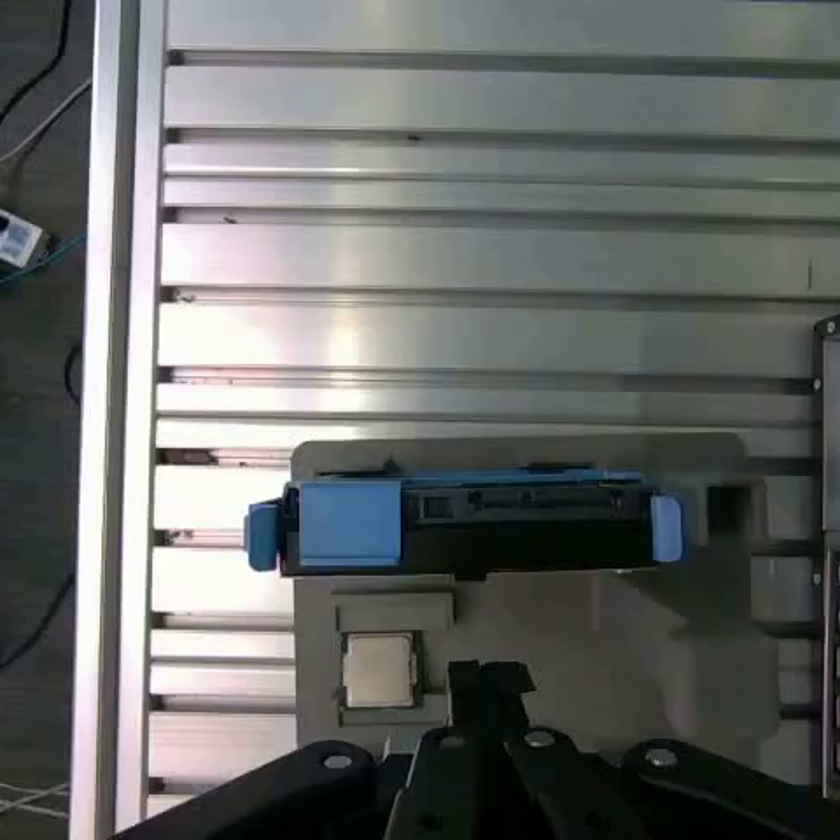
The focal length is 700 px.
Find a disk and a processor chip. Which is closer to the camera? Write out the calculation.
Disk: pixel (478, 524), depth ≈ 18.4 cm
Processor chip: pixel (377, 667), depth ≈ 31.9 cm
Comparison: 18.4 < 31.9
Closer to the camera: disk
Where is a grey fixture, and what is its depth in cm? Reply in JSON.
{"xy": [618, 615], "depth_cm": 32.8}
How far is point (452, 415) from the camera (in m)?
0.342
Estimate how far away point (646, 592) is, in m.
0.329
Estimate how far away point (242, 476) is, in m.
0.341
